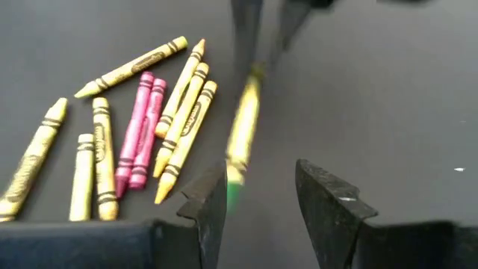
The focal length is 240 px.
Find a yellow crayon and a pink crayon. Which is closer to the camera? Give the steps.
Yellow crayon: pixel (140, 63), depth ≈ 18.7 cm
Pink crayon: pixel (145, 145), depth ≈ 15.7 cm
Depths: 15.7 < 18.7
Answer: pink crayon
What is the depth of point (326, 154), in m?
0.17
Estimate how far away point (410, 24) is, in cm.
23.0
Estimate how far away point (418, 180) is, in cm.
16.2
